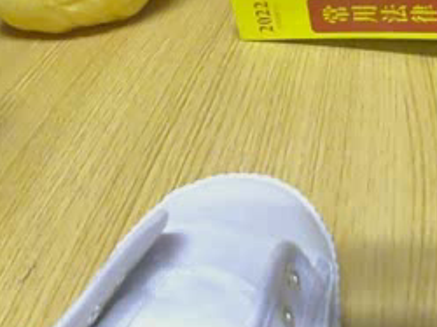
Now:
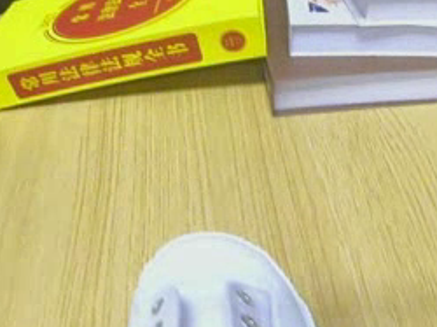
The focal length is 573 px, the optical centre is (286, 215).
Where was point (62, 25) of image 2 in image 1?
out of view
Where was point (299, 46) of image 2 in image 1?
out of view
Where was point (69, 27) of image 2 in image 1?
out of view
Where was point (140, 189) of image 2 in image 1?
out of view
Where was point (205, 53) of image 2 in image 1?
out of view
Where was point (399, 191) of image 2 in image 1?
out of view
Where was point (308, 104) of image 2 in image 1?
out of view
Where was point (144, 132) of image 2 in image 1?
out of view
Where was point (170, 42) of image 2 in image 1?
out of view
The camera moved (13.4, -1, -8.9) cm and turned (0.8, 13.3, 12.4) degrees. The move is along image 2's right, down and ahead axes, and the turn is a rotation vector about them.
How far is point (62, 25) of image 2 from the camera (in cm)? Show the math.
In image 1: out of view, so can't triangulate
Depth by eye ≈ 45.3 cm
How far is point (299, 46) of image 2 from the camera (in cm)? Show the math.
In image 1: out of view, so can't triangulate
Depth by eye ≈ 41.7 cm
